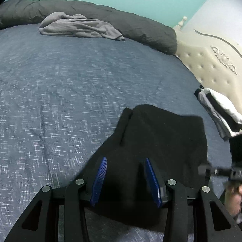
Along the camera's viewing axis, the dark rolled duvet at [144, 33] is 30.5 inches out.
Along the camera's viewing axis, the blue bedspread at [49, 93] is 8.4 inches out.
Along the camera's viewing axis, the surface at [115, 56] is 18.1 inches out.
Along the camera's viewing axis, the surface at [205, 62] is 32.4 inches out.
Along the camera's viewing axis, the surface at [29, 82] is 7.9 inches out.
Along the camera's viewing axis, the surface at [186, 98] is 21.8 inches out.
